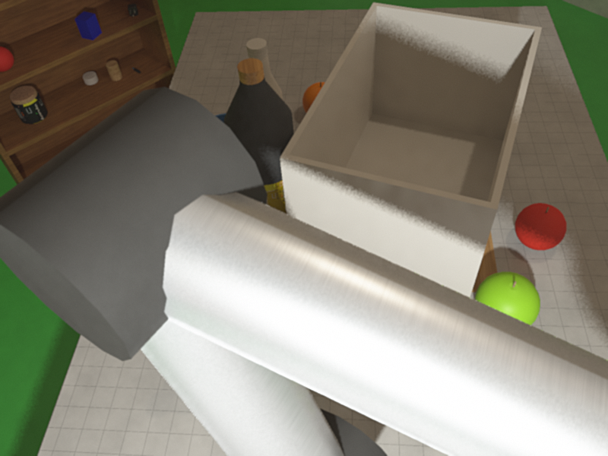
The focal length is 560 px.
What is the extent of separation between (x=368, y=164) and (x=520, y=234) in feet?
0.93

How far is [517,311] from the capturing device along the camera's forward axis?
71.0 centimetres

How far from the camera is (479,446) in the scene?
0.28 metres

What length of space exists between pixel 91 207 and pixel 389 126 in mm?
831

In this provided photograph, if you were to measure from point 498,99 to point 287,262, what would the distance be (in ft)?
2.54

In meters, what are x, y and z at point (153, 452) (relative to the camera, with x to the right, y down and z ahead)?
(-0.185, 0.275, 0.689)

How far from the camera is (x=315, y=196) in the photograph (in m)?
0.72

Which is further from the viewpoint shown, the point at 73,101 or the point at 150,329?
the point at 73,101

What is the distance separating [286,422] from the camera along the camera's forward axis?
41.2 centimetres

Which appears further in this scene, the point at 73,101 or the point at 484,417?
the point at 73,101

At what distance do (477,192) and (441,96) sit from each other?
18.6 centimetres

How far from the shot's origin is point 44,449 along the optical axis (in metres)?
0.70

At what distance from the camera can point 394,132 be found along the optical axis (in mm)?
1028

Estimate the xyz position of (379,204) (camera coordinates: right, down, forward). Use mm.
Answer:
(92, -28, 683)

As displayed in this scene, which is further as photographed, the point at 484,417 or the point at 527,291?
the point at 527,291

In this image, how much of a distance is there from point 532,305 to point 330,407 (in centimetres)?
28.7

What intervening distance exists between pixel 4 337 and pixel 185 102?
1838mm

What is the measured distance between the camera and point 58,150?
2081mm

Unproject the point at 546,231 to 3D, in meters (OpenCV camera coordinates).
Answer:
(0.344, 0.005, 0.801)

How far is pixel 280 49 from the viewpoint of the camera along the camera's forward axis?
1227mm

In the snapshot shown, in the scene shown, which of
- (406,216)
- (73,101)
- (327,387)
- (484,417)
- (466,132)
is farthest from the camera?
(73,101)

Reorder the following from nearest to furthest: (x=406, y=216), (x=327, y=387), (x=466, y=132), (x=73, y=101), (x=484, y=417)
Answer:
(x=484, y=417) < (x=327, y=387) < (x=406, y=216) < (x=466, y=132) < (x=73, y=101)

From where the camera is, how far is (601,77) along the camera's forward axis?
2526 mm
